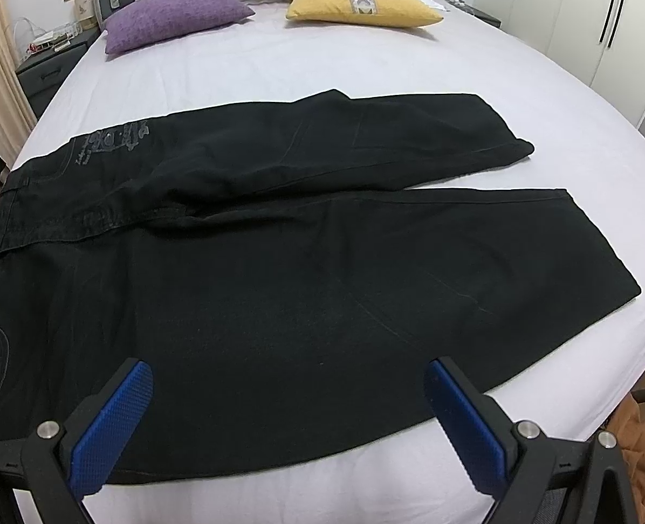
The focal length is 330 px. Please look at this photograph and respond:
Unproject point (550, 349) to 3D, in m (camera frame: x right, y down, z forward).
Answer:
(0.201, 0.075, 0.234)

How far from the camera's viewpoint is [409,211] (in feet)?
0.995

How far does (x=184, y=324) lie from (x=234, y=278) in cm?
5.2

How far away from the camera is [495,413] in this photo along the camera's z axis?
76 mm

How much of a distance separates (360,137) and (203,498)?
0.372 meters

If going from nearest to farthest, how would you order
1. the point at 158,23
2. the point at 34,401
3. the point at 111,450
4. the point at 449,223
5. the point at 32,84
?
the point at 111,450 < the point at 34,401 < the point at 449,223 < the point at 158,23 < the point at 32,84

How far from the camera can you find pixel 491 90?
0.542 m

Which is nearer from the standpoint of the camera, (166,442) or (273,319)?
(166,442)

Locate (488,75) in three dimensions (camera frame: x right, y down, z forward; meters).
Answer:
(0.386, -0.414, 0.597)

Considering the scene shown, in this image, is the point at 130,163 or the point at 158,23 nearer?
the point at 130,163

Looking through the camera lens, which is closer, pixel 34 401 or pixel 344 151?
pixel 34 401

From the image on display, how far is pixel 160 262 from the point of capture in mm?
247

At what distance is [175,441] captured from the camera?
6.87 inches

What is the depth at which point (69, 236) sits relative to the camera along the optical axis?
0.252m

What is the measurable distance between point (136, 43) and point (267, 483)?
93.4cm

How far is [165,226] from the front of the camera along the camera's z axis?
0.868ft

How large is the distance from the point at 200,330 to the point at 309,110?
0.308 m

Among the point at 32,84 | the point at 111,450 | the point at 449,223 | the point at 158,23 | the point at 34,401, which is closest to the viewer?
the point at 111,450

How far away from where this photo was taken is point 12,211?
0.256 m

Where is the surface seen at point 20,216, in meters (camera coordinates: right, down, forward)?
(-0.335, -0.052, 0.255)

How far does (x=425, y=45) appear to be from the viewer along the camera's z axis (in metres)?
0.667

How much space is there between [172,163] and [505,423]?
1.132 ft

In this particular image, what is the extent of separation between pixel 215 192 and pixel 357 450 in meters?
0.236
